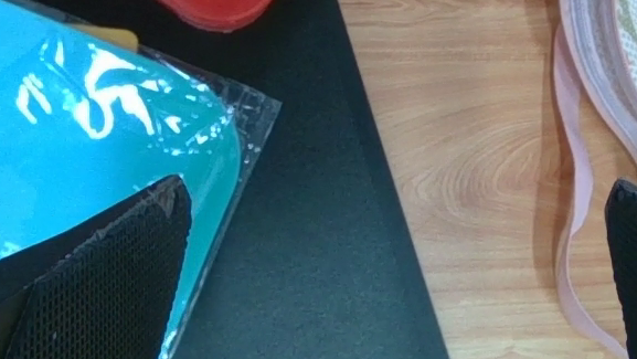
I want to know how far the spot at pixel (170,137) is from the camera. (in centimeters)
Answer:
27.9
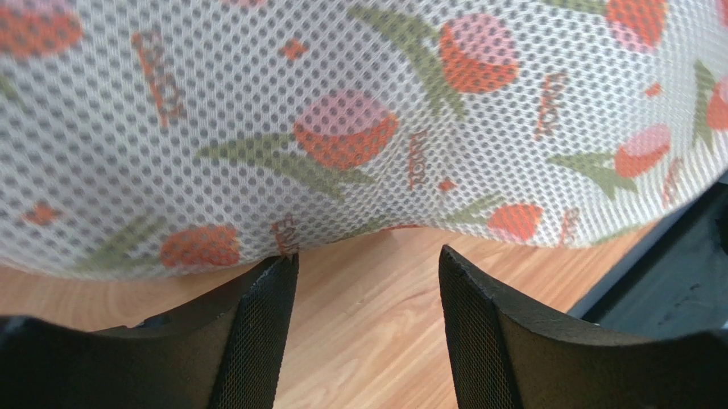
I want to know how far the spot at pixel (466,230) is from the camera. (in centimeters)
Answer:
14.6
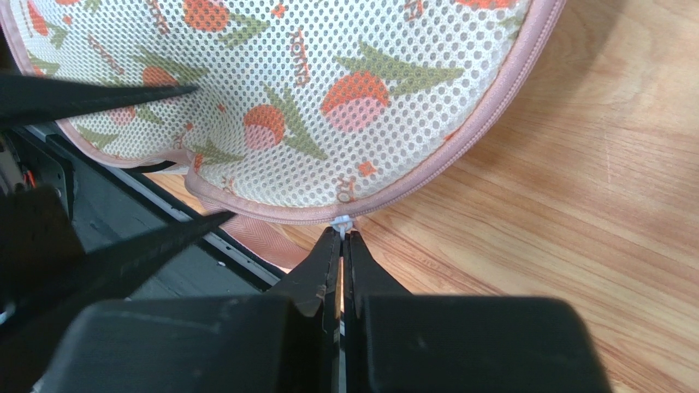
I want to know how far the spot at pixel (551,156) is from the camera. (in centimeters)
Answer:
14.0
